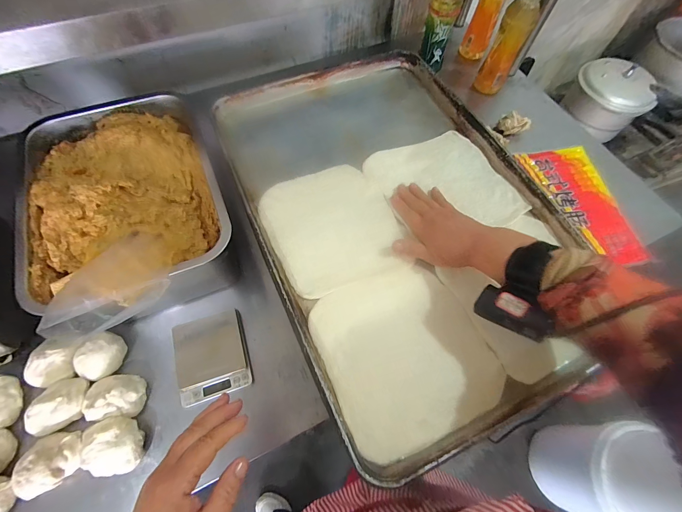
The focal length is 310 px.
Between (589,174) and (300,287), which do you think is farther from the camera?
(589,174)

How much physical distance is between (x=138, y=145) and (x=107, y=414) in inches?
15.79

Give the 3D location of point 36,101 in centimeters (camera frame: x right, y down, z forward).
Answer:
(-65.2, -33.0, 66.6)

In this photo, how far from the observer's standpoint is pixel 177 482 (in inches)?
9.46

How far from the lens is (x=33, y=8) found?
1.414ft

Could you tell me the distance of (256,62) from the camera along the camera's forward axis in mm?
797

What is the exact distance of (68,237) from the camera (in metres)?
0.41

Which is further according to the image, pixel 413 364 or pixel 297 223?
pixel 297 223

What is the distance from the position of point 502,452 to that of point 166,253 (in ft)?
4.35

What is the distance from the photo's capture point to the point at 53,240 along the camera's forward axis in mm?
414

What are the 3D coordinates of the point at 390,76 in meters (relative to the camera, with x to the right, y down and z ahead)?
(0.095, -0.347, 0.601)

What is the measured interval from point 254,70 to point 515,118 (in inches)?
25.67

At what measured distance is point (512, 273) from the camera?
13.16 inches

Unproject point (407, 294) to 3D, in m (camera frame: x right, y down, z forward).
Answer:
(0.089, 0.051, 0.412)

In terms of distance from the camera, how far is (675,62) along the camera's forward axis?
129.1 cm

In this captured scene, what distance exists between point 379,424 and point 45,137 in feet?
2.18

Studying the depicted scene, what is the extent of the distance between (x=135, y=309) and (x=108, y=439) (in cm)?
21.1

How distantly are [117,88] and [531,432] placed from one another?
5.504ft

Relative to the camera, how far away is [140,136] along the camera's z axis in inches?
19.48

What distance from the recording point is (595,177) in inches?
25.25

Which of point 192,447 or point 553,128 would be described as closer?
point 192,447

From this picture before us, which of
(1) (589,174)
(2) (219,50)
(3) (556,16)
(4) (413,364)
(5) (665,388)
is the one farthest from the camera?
(3) (556,16)

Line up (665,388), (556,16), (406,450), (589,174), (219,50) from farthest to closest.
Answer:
(556,16) → (219,50) → (589,174) → (406,450) → (665,388)
